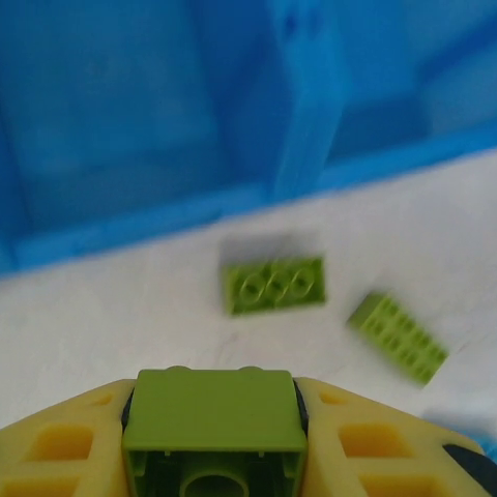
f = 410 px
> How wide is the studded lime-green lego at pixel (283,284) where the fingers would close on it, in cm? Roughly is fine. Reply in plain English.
Something like 3 cm.
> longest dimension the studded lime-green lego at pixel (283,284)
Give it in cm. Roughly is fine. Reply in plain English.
Looks like 6 cm.
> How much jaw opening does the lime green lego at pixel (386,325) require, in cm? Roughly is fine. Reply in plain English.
My estimate is 3 cm.
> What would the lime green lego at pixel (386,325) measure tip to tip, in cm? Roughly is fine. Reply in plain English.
Roughly 7 cm.
